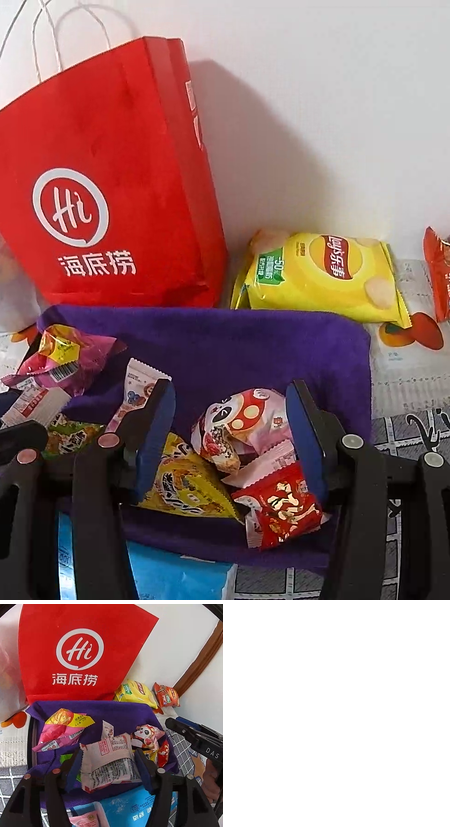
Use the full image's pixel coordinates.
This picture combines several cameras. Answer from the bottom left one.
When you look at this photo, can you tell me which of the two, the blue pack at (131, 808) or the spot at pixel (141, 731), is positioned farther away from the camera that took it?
spot at pixel (141, 731)
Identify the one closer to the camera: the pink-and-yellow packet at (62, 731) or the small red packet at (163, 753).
pink-and-yellow packet
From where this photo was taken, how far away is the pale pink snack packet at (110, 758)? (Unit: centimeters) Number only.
11.0
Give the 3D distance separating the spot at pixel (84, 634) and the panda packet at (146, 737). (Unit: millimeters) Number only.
231
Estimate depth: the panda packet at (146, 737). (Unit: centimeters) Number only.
21.3
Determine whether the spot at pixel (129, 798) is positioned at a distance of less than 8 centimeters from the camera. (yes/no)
No.
